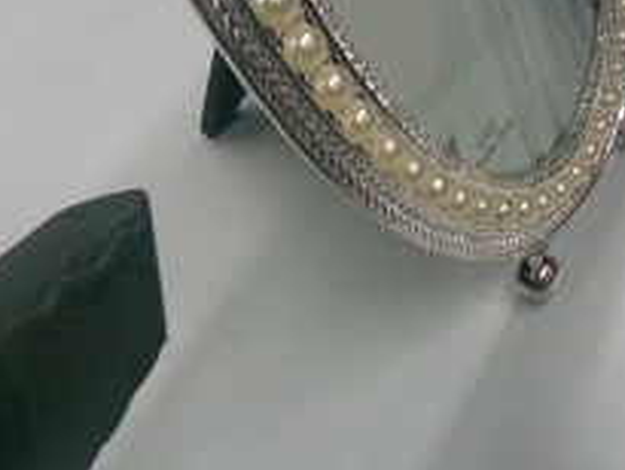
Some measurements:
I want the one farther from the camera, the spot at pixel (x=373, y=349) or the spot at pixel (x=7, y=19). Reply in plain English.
I'd go with the spot at pixel (x=7, y=19).
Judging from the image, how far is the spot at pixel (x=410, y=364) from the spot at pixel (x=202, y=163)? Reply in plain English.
roughly 0.097 m
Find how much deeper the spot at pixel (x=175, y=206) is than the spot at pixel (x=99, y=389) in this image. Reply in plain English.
Approximately 0.127 m.
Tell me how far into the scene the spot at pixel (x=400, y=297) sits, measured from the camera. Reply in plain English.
I'd say 0.171 m.
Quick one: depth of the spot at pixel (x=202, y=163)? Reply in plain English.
That's 0.215 m.
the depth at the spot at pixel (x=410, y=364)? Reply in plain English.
I'd say 0.159 m.
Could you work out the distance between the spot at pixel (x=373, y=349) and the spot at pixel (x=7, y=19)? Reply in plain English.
Somewhere around 0.220 m.
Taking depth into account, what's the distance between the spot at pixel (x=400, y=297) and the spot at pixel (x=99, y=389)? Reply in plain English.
About 0.102 m apart.
